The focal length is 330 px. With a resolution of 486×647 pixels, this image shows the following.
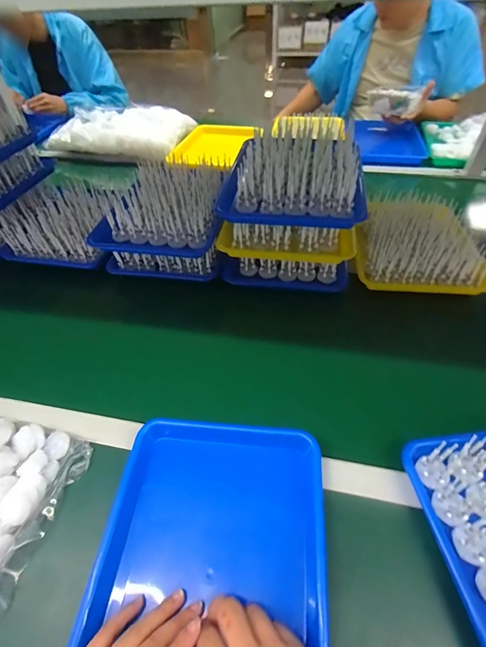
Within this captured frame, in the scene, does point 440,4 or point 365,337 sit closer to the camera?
point 365,337

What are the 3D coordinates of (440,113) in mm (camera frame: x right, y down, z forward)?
(737, -787, 1221)

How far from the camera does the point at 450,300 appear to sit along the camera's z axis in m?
0.66

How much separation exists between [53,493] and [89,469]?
0.05 meters

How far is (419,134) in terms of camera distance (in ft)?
3.77

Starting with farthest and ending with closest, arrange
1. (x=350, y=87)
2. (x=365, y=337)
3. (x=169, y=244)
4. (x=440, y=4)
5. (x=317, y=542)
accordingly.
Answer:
(x=350, y=87), (x=440, y=4), (x=365, y=337), (x=169, y=244), (x=317, y=542)

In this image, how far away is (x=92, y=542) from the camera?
40.3 cm

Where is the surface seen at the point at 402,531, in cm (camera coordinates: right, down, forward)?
(18.9, 24.7, 38.8)

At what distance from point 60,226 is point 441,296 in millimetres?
846

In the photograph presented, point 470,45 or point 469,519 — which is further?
point 470,45

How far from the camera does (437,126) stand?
112.6 cm

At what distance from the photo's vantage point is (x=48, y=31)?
49.36 inches

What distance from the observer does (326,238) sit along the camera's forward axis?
0.60 m

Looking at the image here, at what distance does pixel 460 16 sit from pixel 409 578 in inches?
59.67

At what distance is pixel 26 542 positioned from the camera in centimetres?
38.4

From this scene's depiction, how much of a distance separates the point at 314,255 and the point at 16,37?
150.6cm

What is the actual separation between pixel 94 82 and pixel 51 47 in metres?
0.19

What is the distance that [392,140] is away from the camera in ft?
3.89

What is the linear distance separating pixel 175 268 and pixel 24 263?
32.8 cm

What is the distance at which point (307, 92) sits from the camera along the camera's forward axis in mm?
1390

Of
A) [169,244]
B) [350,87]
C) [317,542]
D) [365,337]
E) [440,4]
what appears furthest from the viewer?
[350,87]

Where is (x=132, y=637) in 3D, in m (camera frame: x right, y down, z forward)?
(-0.103, 0.295, 0.307)

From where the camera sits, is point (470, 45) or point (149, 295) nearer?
point (149, 295)
